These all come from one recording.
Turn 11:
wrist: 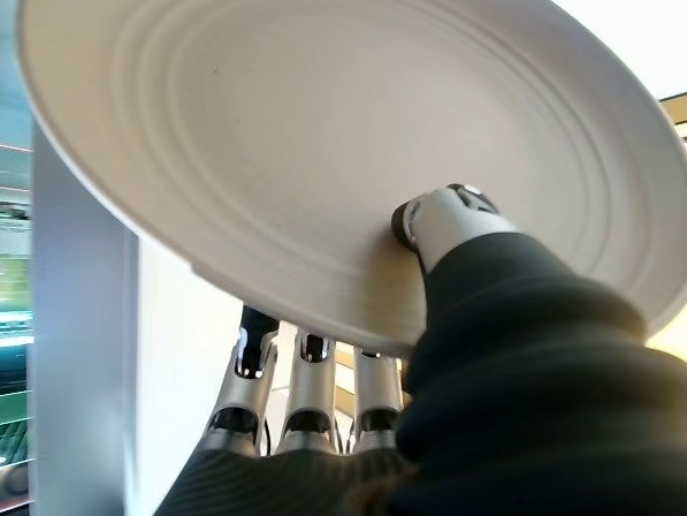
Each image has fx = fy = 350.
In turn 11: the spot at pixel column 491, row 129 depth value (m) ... 0.168
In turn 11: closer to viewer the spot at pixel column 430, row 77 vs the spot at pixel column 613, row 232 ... spot at pixel column 613, row 232
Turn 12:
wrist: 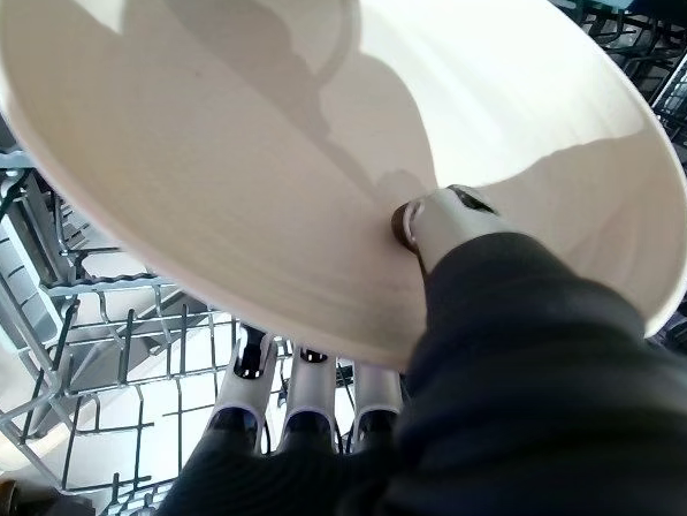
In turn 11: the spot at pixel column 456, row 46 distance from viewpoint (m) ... 0.182
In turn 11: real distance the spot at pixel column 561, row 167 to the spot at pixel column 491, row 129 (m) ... 0.035
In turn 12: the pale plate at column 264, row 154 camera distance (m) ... 0.131
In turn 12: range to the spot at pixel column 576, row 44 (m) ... 0.160
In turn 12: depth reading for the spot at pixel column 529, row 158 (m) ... 0.161
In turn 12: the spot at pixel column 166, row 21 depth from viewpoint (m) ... 0.126
